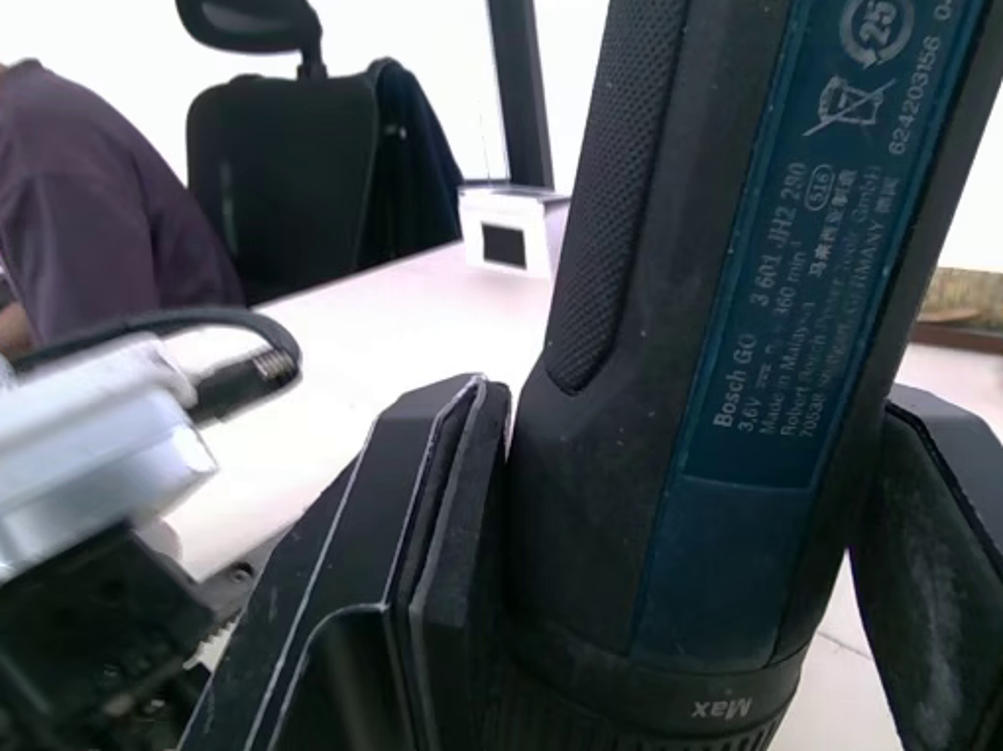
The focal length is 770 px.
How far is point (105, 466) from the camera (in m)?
0.106
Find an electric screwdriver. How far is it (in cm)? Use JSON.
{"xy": [807, 52], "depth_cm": 5.7}
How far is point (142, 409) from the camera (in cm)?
11.0
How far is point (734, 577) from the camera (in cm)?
7.2
